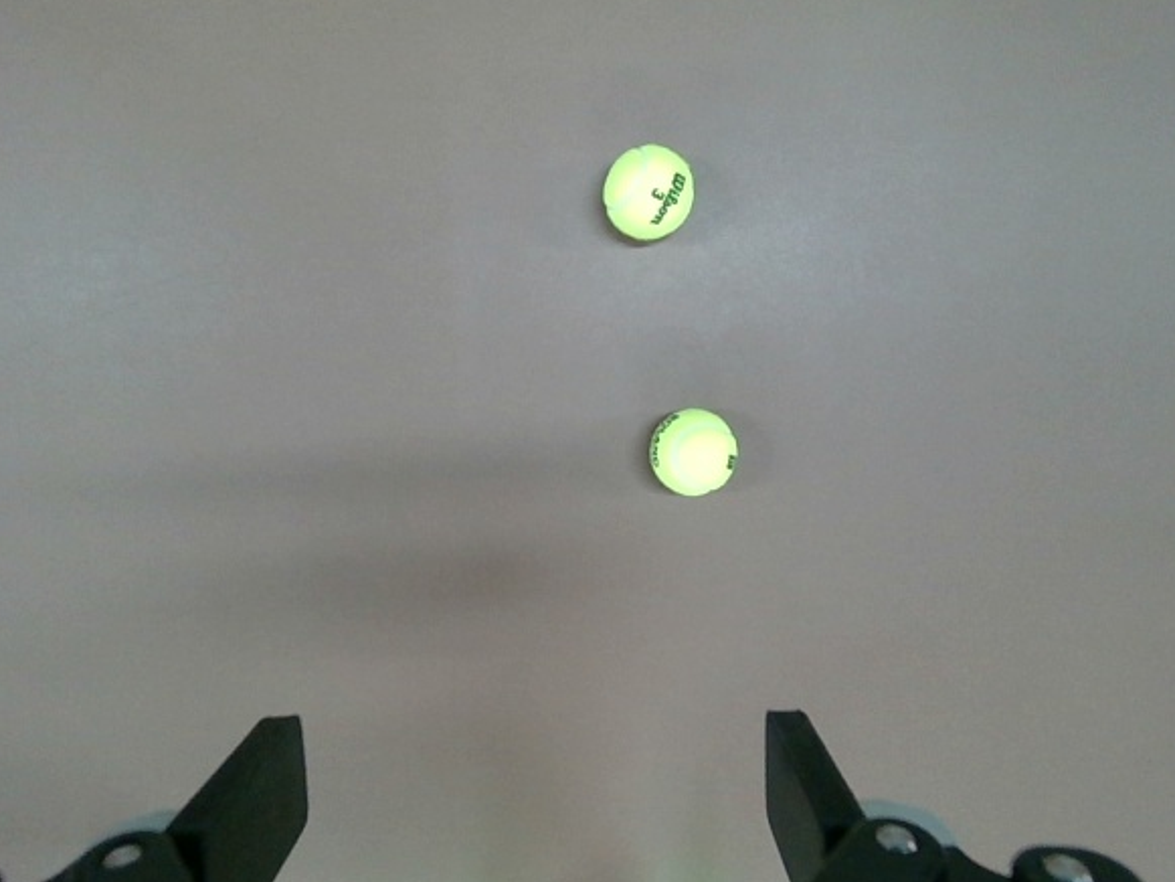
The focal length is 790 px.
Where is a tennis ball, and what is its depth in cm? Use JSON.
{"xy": [648, 185], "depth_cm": 56.3}
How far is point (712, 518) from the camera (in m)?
0.661
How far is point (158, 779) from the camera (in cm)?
70.1
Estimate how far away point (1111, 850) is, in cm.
70.2
